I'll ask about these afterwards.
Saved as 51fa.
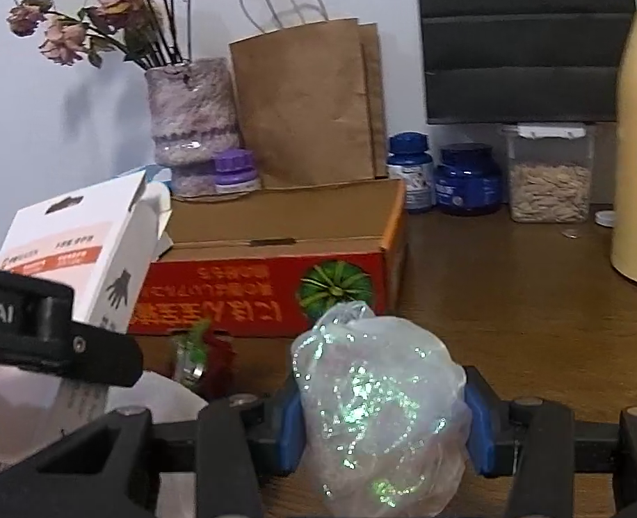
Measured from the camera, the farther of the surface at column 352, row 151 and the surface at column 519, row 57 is the surface at column 352, row 151.
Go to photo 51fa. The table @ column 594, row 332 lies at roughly 0.349 m from the camera.
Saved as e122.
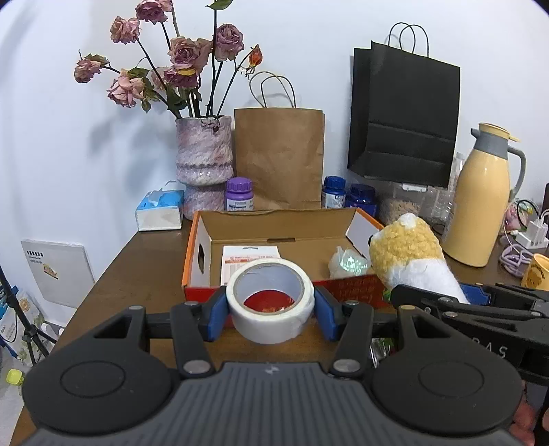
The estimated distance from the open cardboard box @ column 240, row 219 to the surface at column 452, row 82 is 0.604 m.
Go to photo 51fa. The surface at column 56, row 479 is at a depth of 0.064 m.
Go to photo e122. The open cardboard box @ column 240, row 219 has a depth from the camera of 0.484 m.
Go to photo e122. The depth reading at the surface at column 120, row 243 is 0.729 m.
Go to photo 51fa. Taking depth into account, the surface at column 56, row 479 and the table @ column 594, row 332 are 0.378 m apart.
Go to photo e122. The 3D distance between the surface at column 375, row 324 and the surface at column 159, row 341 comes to 0.269 m.
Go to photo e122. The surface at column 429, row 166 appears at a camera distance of 0.531 m.
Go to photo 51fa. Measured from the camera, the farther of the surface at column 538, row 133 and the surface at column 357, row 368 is the surface at column 538, row 133.
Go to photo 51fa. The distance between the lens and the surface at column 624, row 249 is 0.412 m.
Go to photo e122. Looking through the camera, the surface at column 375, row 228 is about 0.452 m away.
